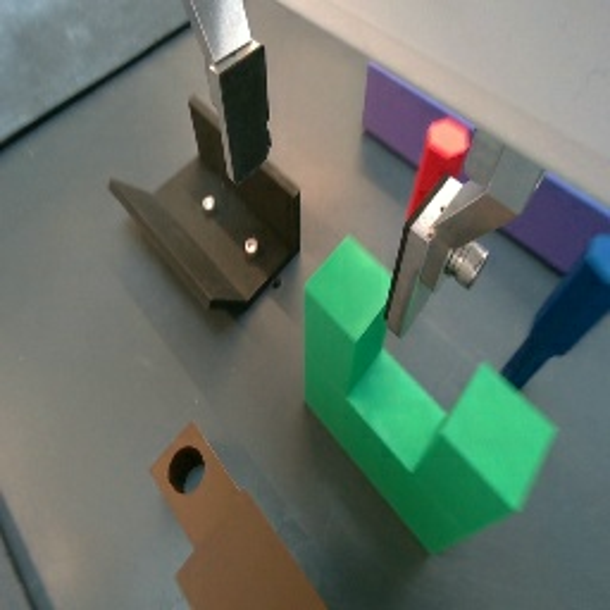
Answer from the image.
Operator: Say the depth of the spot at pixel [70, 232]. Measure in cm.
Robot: 30.9
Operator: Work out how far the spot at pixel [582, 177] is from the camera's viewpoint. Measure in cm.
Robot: 6.0
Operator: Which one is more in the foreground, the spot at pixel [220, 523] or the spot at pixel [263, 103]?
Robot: spot at pixel [220, 523]
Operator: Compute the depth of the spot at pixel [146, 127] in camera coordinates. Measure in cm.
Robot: 36.2
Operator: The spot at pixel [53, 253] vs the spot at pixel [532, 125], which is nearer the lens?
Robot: spot at pixel [532, 125]
